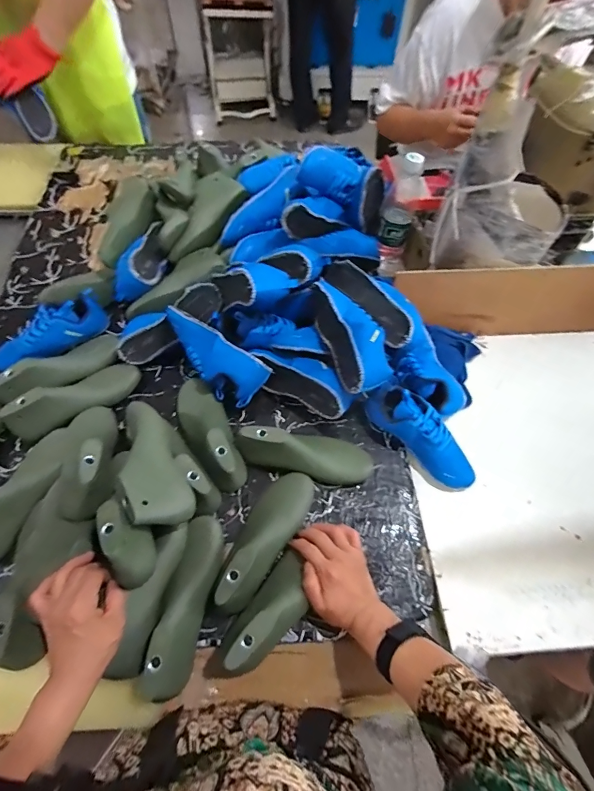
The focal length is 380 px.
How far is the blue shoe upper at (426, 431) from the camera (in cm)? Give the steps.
Edge pixels: (375, 390), (470, 486)
Physical size ≈ 21.9 cm
Size in pixels = √((470 - 375)² + (486 - 390)²) = 135 px
Depth = focal length · physical size / size in pixels = 380 · 21.9 / 135 = 61.6 cm
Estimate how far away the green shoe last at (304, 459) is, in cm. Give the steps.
Edge pixels: (235, 440), (372, 470)
Physical size ≈ 21.8 cm
Size in pixels = √((372 - 235)² + (470 - 440)²) = 140 px
Depth = focal length · physical size / size in pixels = 380 · 21.8 / 140 = 59.2 cm
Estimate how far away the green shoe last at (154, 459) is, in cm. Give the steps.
Edge pixels: (130, 404), (176, 525)
Physical size ≈ 18.4 cm
Size in pixels = √((176 - 130)² + (525 - 404)²) = 129 px
Depth = focal length · physical size / size in pixels = 380 · 18.4 / 129 = 54.2 cm
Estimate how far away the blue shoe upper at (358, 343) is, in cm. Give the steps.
Edge pixels: (321, 278), (373, 389)
Physical size ≈ 19.8 cm
Size in pixels = √((373 - 321)² + (389 - 278)²) = 123 px
Depth = focal length · physical size / size in pixels = 380 · 19.8 / 123 = 61.2 cm
